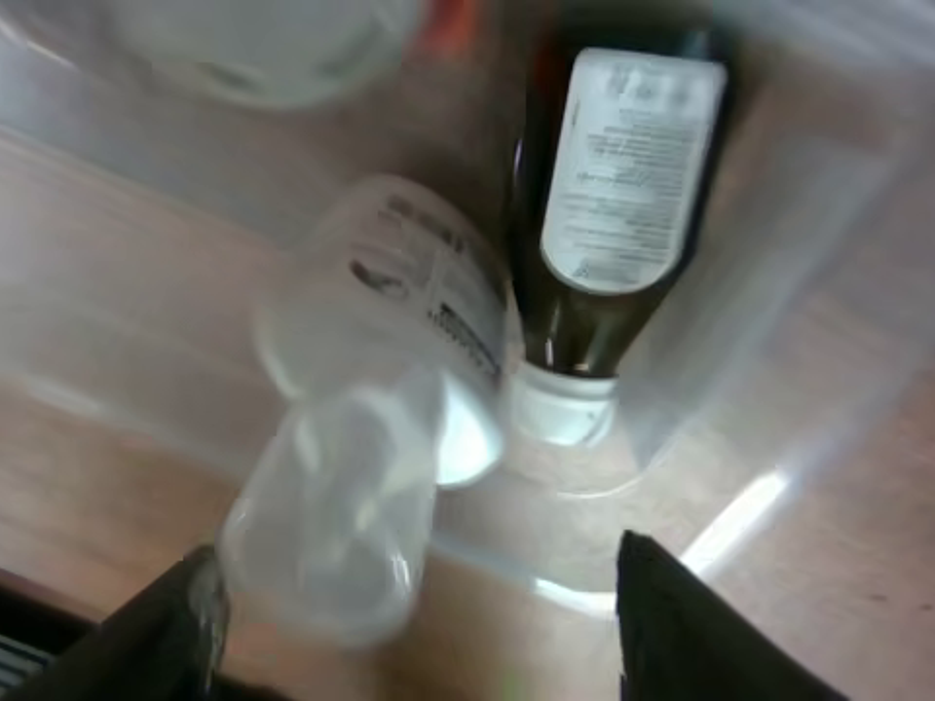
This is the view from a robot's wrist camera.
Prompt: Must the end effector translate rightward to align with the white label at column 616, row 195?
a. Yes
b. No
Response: a

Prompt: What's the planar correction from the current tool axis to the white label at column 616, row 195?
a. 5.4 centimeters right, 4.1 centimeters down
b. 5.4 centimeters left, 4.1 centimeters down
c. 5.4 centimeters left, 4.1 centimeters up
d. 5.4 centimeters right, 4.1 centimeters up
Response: d

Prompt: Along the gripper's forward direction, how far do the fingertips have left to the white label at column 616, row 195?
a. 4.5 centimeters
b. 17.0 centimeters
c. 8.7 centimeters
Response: c

